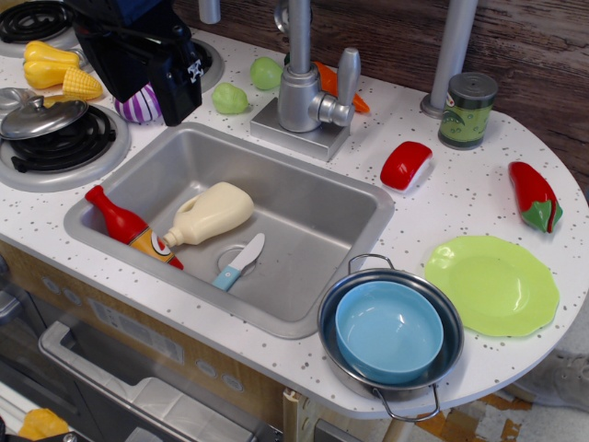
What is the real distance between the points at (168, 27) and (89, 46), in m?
0.07
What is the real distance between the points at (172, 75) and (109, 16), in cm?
4.6
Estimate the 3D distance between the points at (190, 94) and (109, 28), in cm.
6.0
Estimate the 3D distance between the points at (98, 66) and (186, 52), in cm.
8.0
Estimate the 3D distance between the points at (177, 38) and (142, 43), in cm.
4.5
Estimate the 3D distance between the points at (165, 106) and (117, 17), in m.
0.06
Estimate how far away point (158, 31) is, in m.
0.30
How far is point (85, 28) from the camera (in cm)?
34.2
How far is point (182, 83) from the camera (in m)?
0.33
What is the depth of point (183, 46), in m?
0.30
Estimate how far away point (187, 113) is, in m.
0.35
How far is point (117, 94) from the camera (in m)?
0.37
